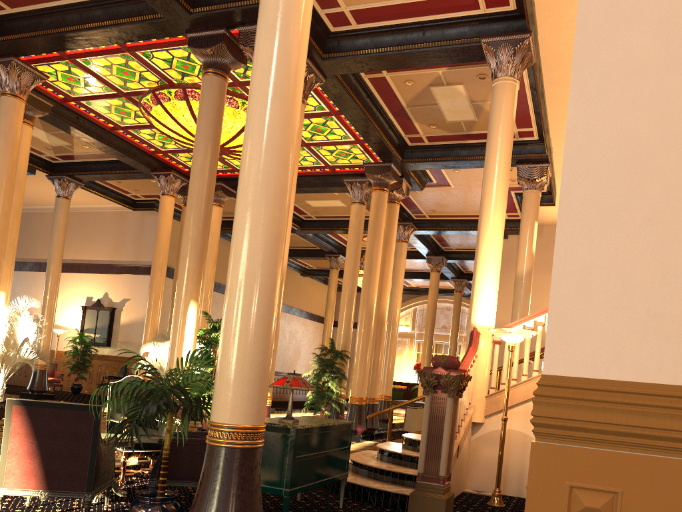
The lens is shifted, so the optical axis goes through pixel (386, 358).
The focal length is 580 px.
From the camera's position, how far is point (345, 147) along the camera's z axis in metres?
12.4

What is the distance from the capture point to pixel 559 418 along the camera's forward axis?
1.70 meters

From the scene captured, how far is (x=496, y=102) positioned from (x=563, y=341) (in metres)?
6.81

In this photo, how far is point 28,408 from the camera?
416 centimetres

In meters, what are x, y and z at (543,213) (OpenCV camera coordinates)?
(4.25, -4.02, 15.93)

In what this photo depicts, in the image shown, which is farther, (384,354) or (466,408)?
(384,354)

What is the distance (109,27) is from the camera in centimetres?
819

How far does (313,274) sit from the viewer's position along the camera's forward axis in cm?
2687

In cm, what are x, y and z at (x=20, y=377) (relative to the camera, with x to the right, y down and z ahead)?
(-1271, 64, 2011)

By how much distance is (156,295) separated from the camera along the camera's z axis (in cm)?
1411

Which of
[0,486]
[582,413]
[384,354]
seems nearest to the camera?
[582,413]

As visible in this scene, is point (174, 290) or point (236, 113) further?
point (174, 290)

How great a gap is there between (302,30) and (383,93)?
656cm

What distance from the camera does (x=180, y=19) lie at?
25.7 feet

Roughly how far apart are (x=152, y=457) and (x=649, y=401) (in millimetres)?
5458

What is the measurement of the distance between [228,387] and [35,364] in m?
14.1

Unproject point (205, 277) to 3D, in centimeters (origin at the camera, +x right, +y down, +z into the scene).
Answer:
(-461, -208, 1463)

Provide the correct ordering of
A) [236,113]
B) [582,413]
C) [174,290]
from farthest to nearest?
[174,290] → [236,113] → [582,413]

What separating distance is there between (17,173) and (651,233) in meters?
11.9

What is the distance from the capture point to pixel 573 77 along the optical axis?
1.78 m

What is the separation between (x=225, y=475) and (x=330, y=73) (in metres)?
7.32

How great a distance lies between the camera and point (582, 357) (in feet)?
5.63
